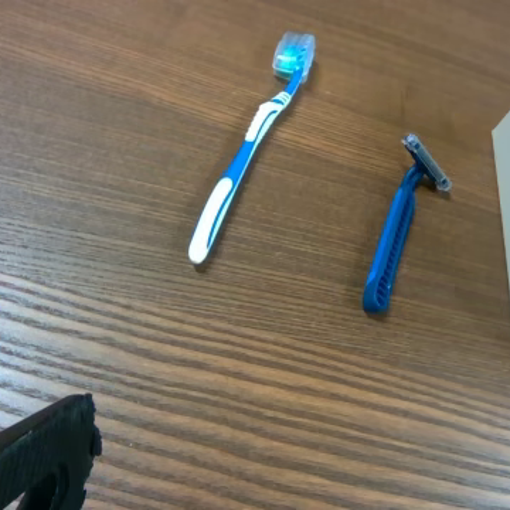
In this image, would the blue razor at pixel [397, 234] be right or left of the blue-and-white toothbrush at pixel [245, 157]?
right

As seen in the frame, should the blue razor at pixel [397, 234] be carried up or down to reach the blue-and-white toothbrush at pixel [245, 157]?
up

